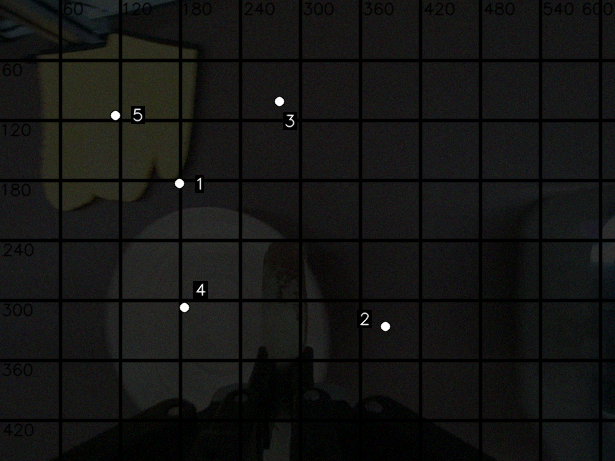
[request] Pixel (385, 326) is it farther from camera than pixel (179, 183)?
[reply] No
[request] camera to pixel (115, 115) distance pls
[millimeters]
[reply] About 500 mm
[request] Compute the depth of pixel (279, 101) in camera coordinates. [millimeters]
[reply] About 465 mm
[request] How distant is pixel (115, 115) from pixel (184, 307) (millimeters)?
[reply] About 275 mm
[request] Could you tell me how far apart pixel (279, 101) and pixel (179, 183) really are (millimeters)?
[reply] About 176 mm
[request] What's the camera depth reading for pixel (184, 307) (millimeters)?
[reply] About 489 mm
